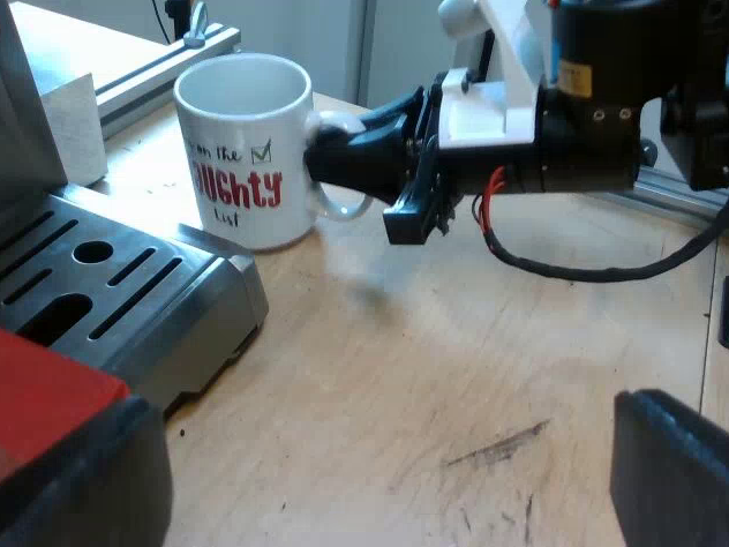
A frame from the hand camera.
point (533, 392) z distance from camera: 39 cm
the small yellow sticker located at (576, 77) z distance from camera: 33 cm
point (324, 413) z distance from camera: 36 cm
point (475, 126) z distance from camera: 37 cm
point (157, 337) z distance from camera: 32 cm
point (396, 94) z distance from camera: 135 cm
